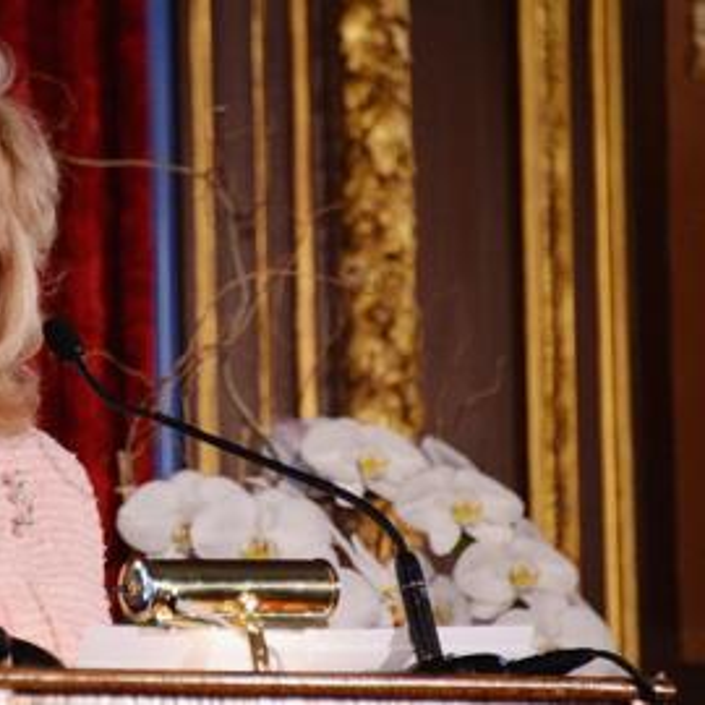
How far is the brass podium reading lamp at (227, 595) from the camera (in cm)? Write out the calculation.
Endpoints: (115, 591), (340, 592)
Real size ≈ 15.0 cm
Size in pixels = √((340 - 115)² + (592 - 591)²) = 225 px
Focal length ≈ 7650 px
Depth = focal length · real size / size in pixels = 7650 · 15.0 / 225 = 510.0 cm
